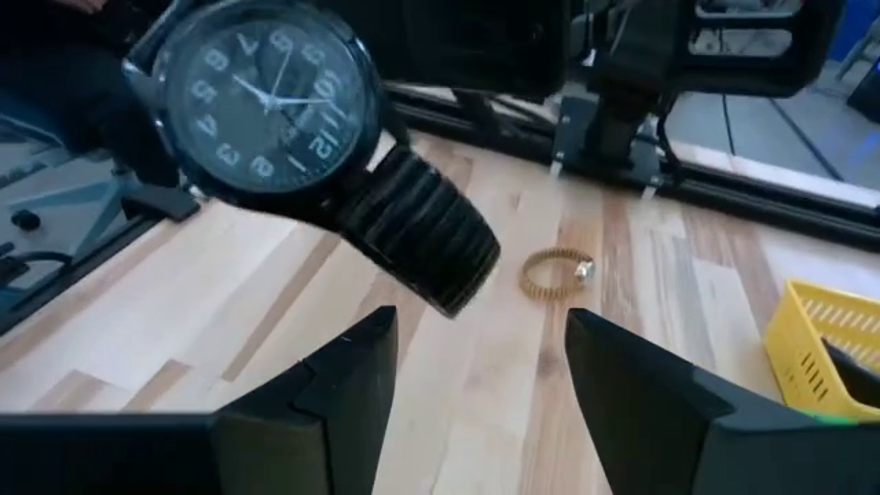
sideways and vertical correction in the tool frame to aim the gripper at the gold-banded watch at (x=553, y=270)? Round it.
9 centimeters right; 10 centimeters down
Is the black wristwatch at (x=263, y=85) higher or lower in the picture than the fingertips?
higher
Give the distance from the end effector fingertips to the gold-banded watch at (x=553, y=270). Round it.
29 centimeters
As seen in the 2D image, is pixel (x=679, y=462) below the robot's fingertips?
yes
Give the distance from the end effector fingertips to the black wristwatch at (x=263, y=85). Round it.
7 centimeters
